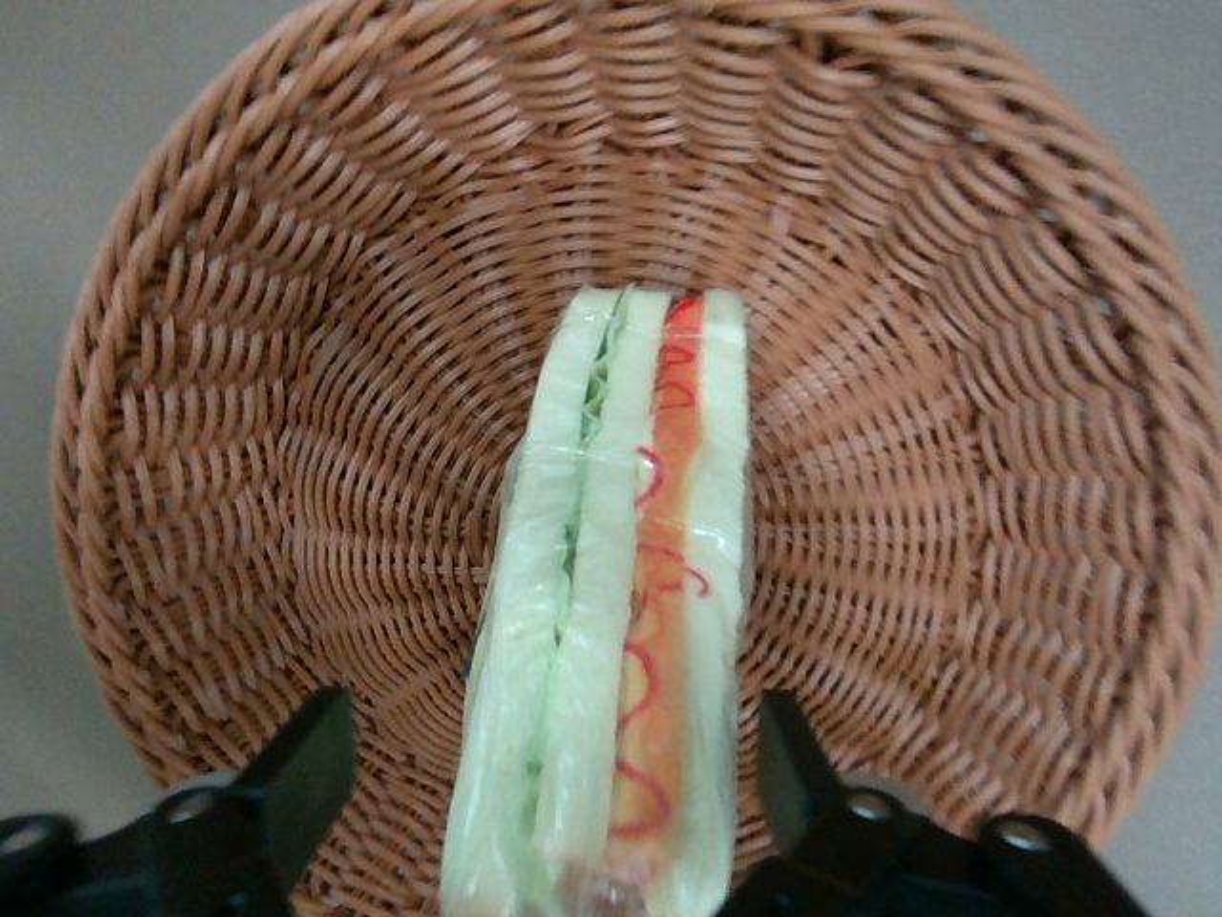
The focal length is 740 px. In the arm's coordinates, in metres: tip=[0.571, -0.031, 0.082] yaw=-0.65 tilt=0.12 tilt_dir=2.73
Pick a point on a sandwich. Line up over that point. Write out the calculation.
Sandwich: pixel (619, 631)
Spot straight below the gripper: (561, 705)
Error right in the picture ≈ 0.015 m
Error up in the picture ≈ 0.026 m
Picture right, in the arm's axes = (cos(yaw), sin(yaw)) = (cos(-0.65), sin(-0.65)) = (0.796, -0.605)
Picture up, in the arm's axes = (-sin(yaw), cos(yaw)) = (0.605, 0.796)
Move = error right × picture right + error up × picture up = 0.015 × (0.796, -0.605) + 0.026 × (0.605, 0.796) = (0.028, 0.012) m
Goal = tip + move = (0.571, -0.031) + (0.028, 0.012) = (0.599, -0.019) m
Distance to move = √(0.028² + 0.012²) = 0.030 m
Already lined up (within 0.02 m)? 0.030 ≥ 0.02, so no
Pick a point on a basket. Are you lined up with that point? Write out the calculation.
Basket: pixel (289, 383)
Spot straight below the gripper: (561, 705)
Error right in the picture ≈ -0.098 m
Error up in the picture ≈ 0.065 m
Picture right, in the arm's axes = (cos(yaw), sin(yaw)) = (cos(-0.65), sin(-0.65)) = (0.796, -0.605)
Picture up, in the arm's axes = (-sin(yaw), cos(yaw)) = (0.605, 0.796)
Move = error right × picture right + error up × picture up = -0.098 × (0.796, -0.605) + 0.065 × (0.605, 0.796) = (-0.039, 0.111) m
Goal = tip + move = (0.571, -0.031) + (-0.039, 0.111) = (0.532, 0.080) m
Distance to move = √((-0.039)² + 0.111²) = 0.118 m
Lined up (within 0.02 m)? 0.118 ≥ 0.02, so no
